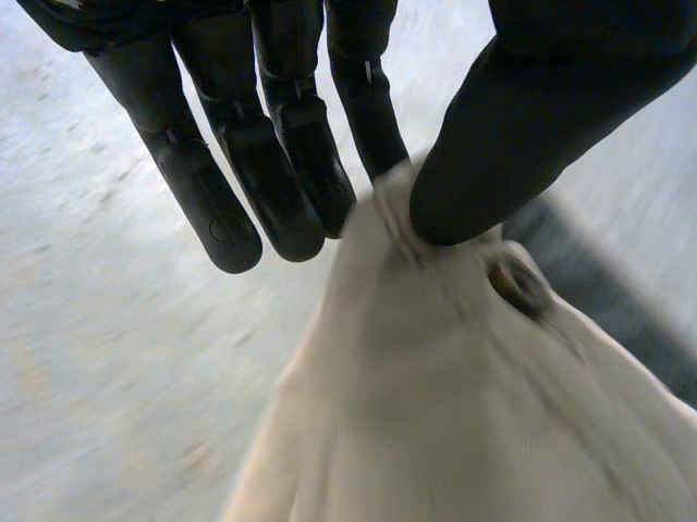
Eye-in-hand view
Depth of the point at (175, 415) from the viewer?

Close to 49.1 cm.

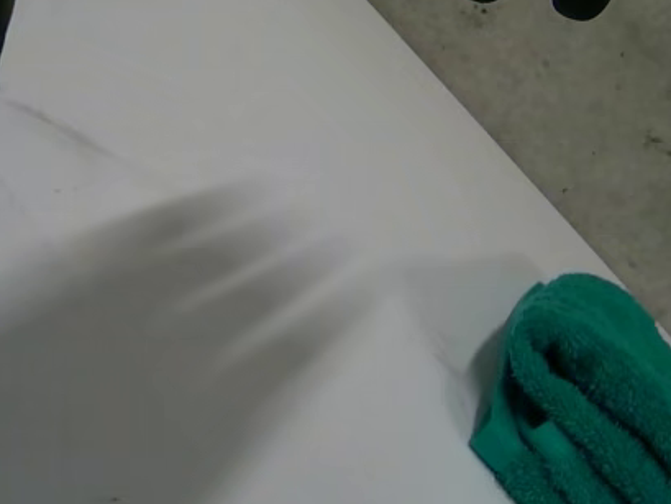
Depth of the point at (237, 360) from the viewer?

Close to 23.2 cm.

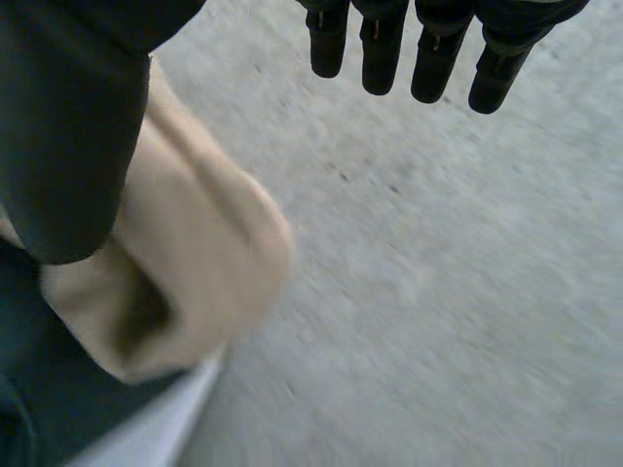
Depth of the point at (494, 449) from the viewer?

Close to 59.0 cm.

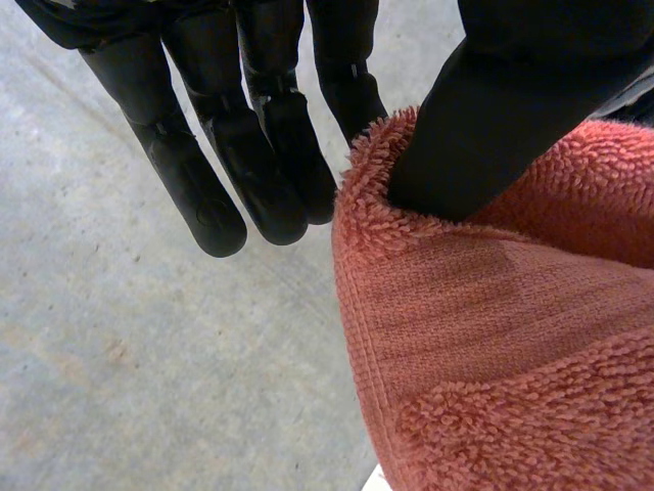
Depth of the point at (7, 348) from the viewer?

Close to 54.3 cm.

